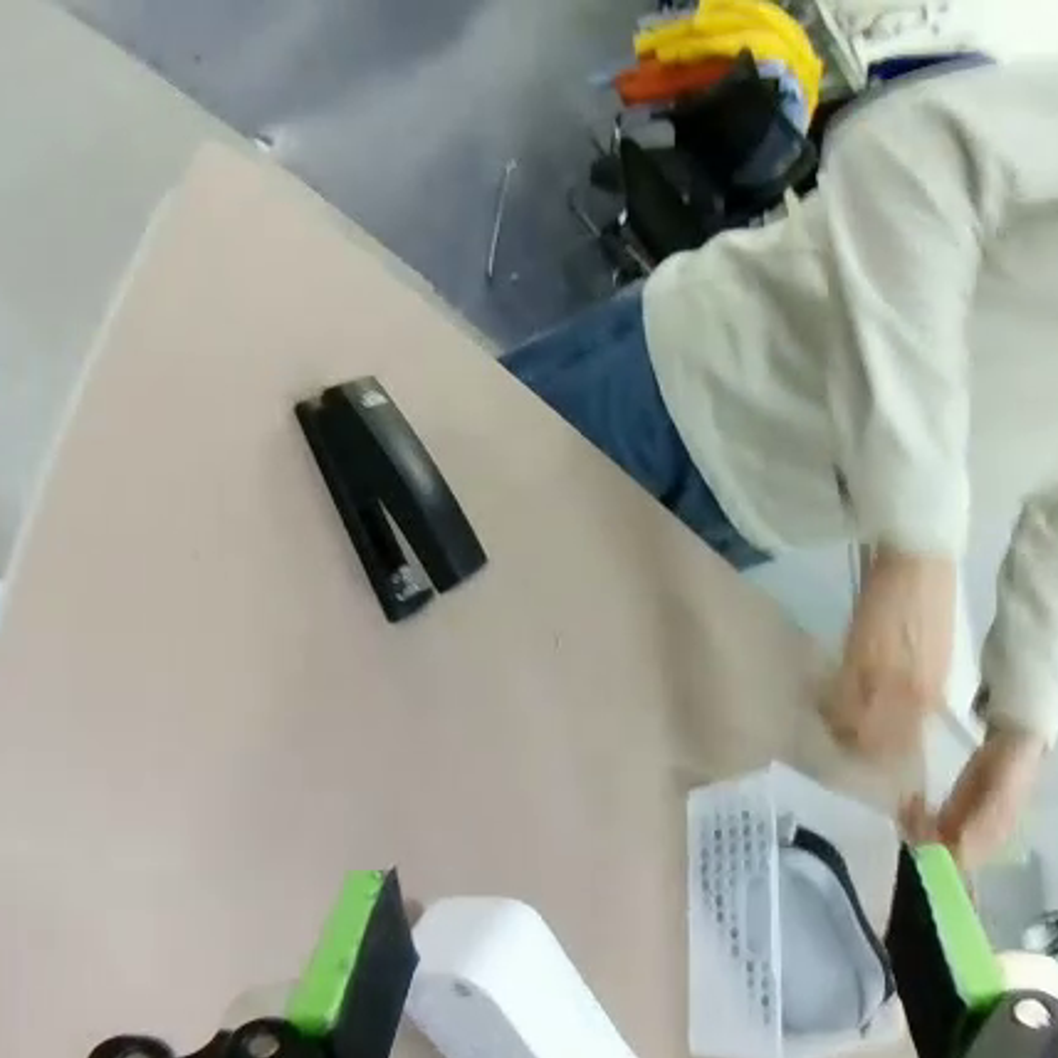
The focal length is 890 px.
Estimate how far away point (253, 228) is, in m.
0.417
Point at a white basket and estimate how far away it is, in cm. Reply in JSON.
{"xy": [737, 816], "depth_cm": 62.4}
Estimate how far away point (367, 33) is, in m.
1.641
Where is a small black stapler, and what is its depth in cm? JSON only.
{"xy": [386, 483], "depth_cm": 41.3}
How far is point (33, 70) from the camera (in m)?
1.055
